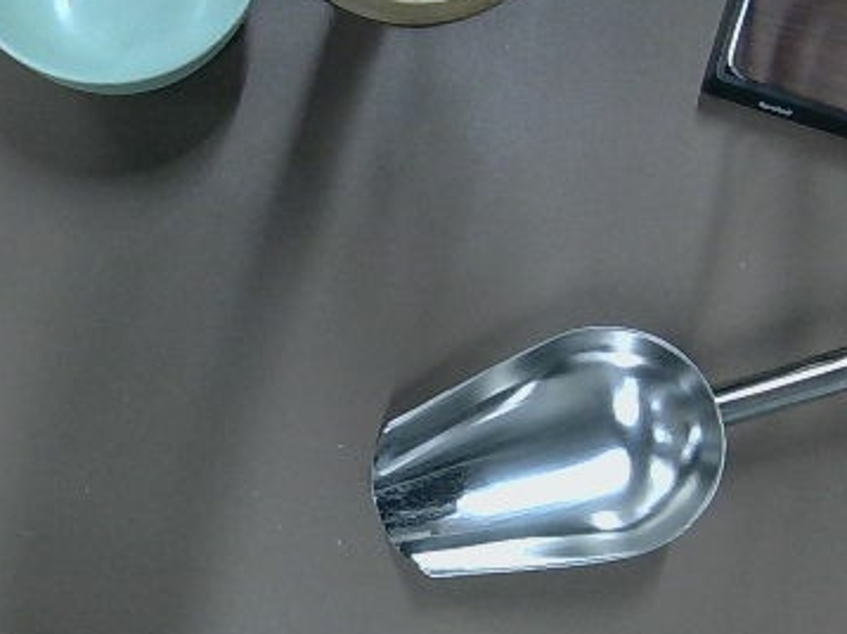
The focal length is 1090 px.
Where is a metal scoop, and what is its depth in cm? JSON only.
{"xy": [573, 453], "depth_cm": 47.3}
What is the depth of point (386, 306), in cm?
49.9
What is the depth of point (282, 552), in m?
0.487
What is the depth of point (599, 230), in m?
0.504
